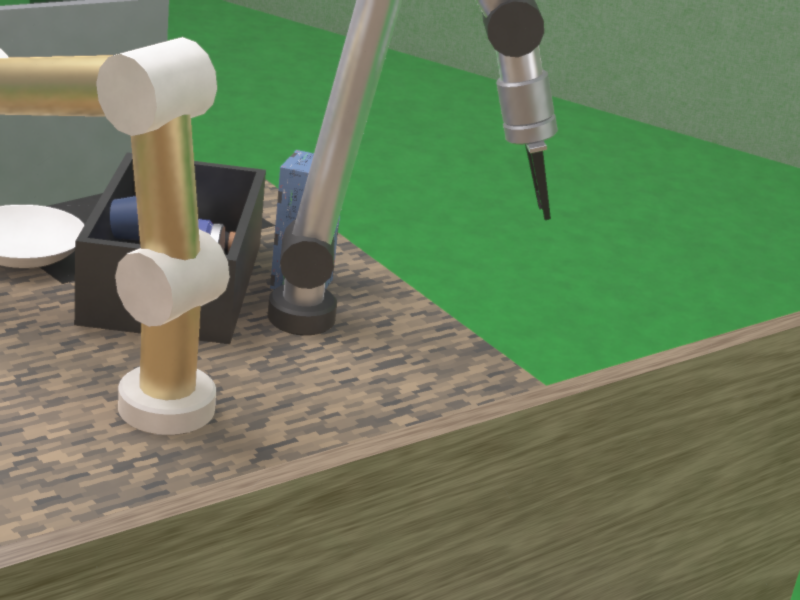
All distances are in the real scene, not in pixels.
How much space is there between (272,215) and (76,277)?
0.463 meters

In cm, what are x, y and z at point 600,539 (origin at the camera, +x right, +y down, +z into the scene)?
(17.9, 21.4, 124.2)

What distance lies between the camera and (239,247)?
69.00 inches

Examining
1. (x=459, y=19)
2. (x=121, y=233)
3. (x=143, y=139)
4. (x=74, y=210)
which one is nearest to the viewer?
(x=143, y=139)

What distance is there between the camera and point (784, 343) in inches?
50.31

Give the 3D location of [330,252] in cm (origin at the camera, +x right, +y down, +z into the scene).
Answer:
(-8.9, -6.1, 177.3)

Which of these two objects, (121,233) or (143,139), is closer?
(143,139)

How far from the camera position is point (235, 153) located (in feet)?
13.694

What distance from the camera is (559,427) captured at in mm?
1130

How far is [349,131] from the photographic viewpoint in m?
1.705

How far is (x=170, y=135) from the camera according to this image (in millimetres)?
1450

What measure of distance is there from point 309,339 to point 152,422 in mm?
307

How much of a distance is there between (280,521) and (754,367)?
505 millimetres

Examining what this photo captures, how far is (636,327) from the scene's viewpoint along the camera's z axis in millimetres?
3477

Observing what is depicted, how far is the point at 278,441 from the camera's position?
1.594m

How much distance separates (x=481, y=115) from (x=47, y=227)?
2913mm

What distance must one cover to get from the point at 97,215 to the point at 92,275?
93mm

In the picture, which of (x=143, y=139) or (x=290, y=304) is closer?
(x=143, y=139)

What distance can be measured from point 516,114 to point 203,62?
0.431 meters

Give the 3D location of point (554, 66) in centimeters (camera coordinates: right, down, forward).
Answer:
(55.2, -83.4, 495.9)

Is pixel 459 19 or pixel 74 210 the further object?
pixel 459 19

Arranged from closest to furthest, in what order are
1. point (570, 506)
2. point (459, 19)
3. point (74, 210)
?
point (570, 506) → point (74, 210) → point (459, 19)

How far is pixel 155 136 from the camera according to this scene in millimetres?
1447
